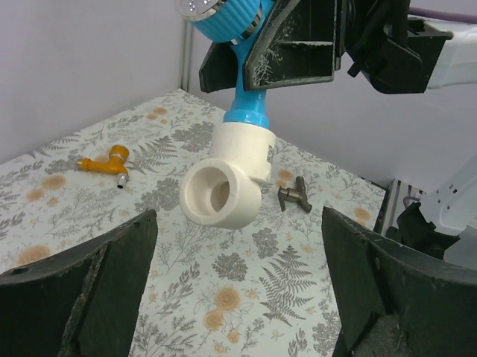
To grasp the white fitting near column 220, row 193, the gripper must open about 37 millimeters.
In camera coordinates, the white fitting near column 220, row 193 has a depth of 157 millimeters.
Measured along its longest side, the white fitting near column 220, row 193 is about 57 millimeters.
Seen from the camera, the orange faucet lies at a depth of 609 millimeters.
